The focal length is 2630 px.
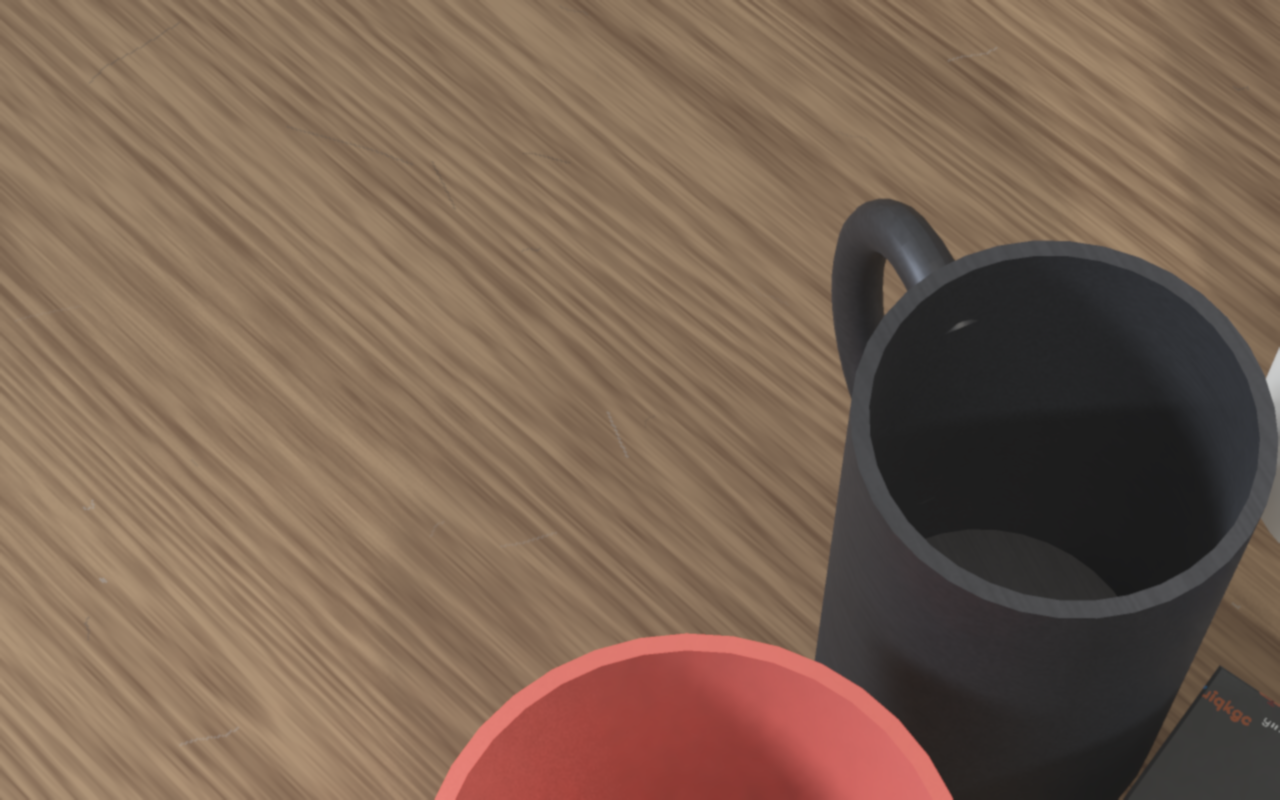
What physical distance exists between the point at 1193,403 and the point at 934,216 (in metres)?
0.13

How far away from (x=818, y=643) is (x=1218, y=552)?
0.373ft

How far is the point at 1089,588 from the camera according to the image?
528mm

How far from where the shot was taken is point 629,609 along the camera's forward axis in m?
0.53

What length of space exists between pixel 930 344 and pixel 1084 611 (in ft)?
0.21

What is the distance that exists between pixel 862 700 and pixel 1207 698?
8.2cm

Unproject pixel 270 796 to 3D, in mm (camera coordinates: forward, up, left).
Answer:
(513, -77, 72)

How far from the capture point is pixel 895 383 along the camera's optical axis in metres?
0.46

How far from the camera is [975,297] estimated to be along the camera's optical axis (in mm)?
448

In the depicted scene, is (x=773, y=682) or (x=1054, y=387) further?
(x=1054, y=387)

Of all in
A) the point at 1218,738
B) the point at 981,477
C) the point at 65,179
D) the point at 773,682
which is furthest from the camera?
the point at 65,179

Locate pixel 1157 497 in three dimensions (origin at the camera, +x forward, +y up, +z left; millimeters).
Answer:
(486, -18, -96)

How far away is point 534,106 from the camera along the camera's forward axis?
0.59 m

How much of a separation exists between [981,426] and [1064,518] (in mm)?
39

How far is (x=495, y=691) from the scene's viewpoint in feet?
1.72

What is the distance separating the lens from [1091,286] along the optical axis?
44.7cm

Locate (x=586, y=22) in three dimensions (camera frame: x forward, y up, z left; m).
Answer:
(0.599, 0.086, 0.012)

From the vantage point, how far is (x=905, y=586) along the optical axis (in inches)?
16.77

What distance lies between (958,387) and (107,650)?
18.0 cm

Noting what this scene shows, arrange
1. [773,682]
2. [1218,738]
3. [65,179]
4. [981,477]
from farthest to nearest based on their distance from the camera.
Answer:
1. [65,179]
2. [981,477]
3. [1218,738]
4. [773,682]

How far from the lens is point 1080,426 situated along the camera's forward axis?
48.8cm

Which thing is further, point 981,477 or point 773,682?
point 981,477
